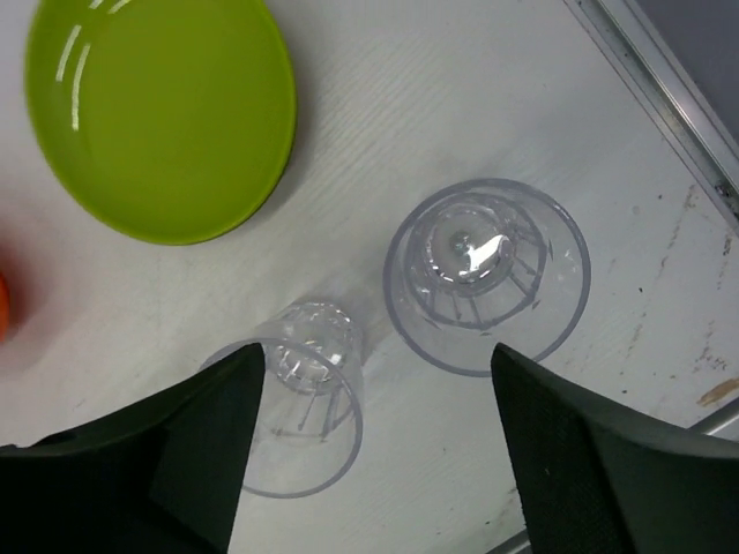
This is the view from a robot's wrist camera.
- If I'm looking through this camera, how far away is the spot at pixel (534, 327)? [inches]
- 11.0 in
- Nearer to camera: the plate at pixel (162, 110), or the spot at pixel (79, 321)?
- the plate at pixel (162, 110)
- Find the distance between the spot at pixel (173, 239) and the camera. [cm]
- 25.4 cm
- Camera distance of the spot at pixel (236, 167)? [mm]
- 256 mm
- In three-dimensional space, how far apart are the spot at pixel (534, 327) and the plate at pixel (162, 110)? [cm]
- 25.3 cm
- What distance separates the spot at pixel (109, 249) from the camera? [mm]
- 290 mm
